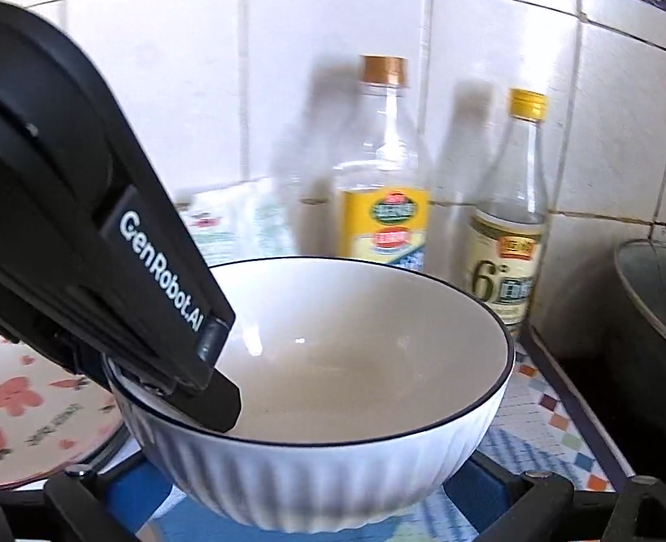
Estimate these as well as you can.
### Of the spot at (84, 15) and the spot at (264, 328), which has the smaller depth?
spot at (264, 328)

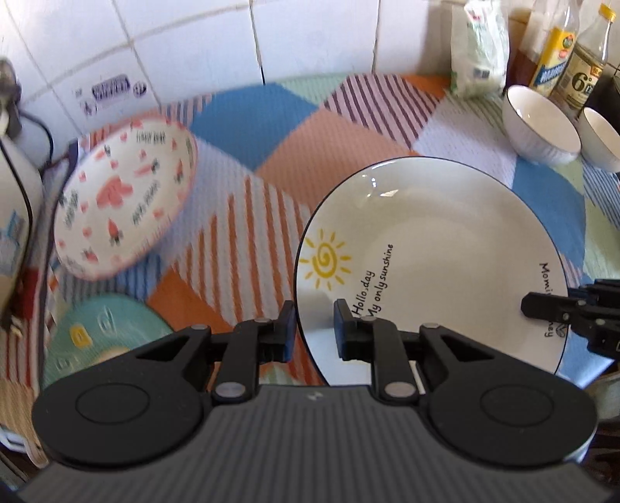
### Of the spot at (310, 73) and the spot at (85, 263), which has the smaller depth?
spot at (85, 263)

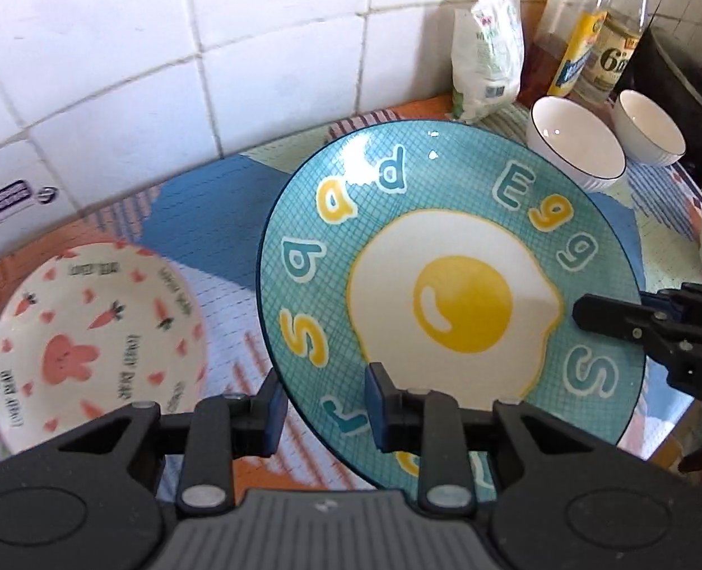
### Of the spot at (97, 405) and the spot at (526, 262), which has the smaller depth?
spot at (526, 262)

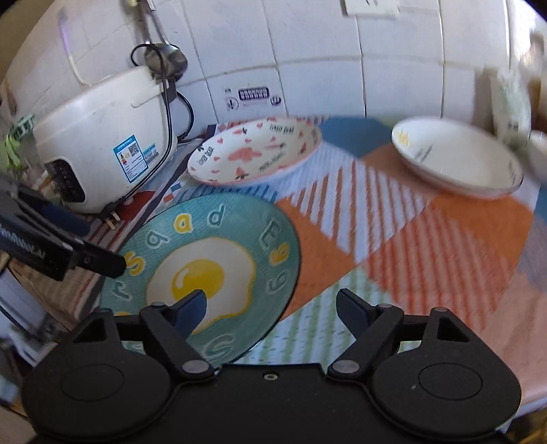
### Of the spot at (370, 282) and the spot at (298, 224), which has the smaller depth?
spot at (370, 282)

